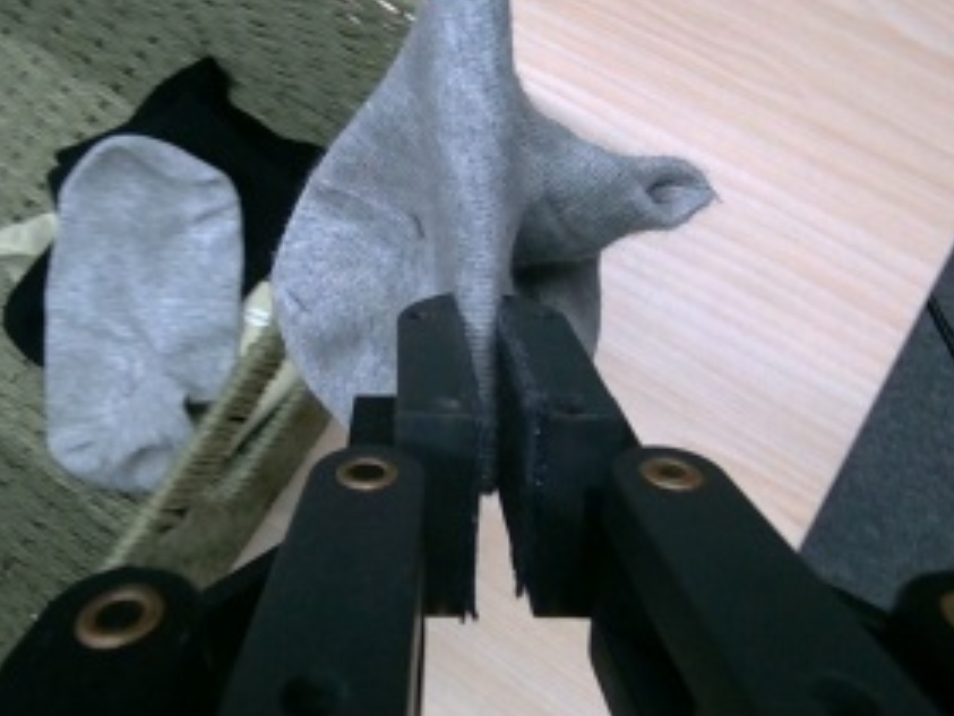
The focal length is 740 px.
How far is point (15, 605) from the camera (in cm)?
29.5
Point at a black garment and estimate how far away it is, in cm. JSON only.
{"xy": [188, 117], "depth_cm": 32.7}
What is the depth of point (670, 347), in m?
0.321
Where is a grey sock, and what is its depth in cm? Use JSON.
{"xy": [144, 286], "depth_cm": 30.6}
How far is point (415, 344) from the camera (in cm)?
9.3
